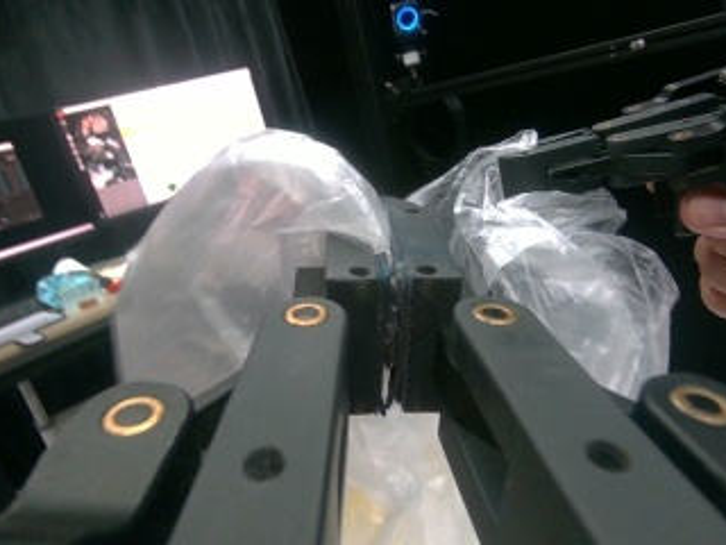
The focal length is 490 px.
the bag at (228,248)-pixel (14,219) closer to camera = bag at (228,248)
measured depth of pixel (350,123) (feet) = 5.1
farther from camera (pixel (570,398) vs pixel (89,44)) = pixel (89,44)
more remote of pixel (89,105) and pixel (171,28) = pixel (171,28)
pixel (434,144) z-depth (feet) = 4.9
